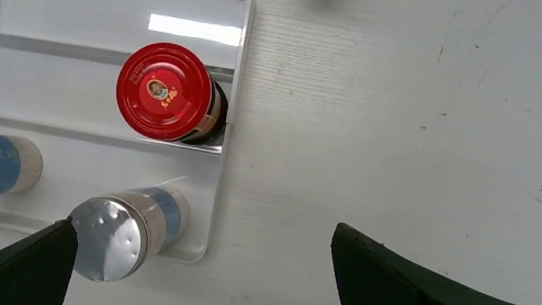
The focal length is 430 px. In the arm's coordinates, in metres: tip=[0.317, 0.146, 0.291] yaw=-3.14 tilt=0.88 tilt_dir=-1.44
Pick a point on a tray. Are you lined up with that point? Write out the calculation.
Tray: pixel (89, 11)
Where the gripper would land, going straight down: (257, 194)
Offset right in the image ≈ -0.171 m
Offset up in the image ≈ 0.183 m
Image right, in the arm's axes = (cos(yaw), sin(yaw)) = (cos(-3.14), sin(-3.14)) = (-1.000, -0.002)
Image up, in the arm's axes = (-sin(yaw), cos(yaw)) = (0.002, -1.000)
Move = offset right * image right + offset up * image up = -0.171 * (-1.000, -0.002) + 0.183 * (0.002, -1.000) = (0.171, -0.183) m
New position = tip + move = (0.317, 0.146) + (0.171, -0.183) = (0.488, -0.037) m
Distance to move = sqrt(0.171^2 + (-0.183)^2) = 0.250 m
Lined up (within 0.02 m)? 0.250 >= 0.02, so no
